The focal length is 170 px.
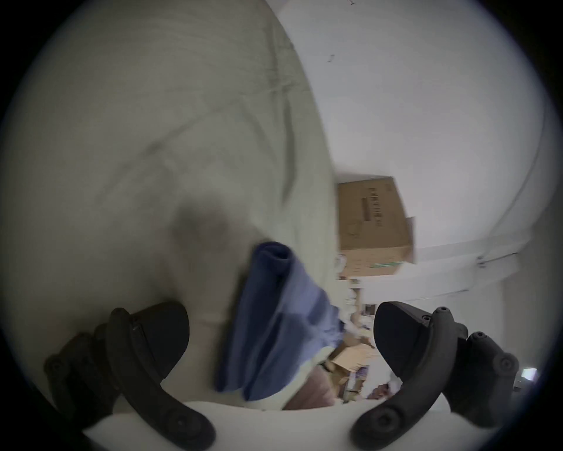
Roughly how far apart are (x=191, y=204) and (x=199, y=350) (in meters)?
0.088

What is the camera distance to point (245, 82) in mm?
133

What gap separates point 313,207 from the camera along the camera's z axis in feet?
1.000

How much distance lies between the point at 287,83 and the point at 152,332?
399 millimetres

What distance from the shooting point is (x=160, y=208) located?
0.067 meters

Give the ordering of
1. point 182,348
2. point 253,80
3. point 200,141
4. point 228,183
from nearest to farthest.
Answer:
point 182,348
point 200,141
point 228,183
point 253,80

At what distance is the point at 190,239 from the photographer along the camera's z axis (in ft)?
0.270

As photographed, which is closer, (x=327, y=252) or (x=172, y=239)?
(x=172, y=239)

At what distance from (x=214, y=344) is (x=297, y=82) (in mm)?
539

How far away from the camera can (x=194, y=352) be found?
72mm

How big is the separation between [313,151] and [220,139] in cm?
29.9

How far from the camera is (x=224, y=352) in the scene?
92 millimetres

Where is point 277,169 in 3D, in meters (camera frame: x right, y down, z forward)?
(-0.004, -0.065, 0.183)

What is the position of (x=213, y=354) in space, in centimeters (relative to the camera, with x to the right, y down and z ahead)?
(-4.5, 8.4, 8.3)

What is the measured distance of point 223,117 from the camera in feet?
0.351

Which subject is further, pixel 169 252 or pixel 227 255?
pixel 227 255

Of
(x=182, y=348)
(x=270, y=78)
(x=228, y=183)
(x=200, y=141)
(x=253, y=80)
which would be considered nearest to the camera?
(x=182, y=348)

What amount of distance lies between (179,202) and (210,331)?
8.0 centimetres

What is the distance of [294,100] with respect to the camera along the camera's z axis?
278 millimetres

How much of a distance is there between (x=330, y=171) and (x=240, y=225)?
572 millimetres

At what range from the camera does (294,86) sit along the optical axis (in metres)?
0.297

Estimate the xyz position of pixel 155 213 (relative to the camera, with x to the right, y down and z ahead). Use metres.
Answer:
(-0.060, -0.006, 0.064)

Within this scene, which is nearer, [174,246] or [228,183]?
[174,246]
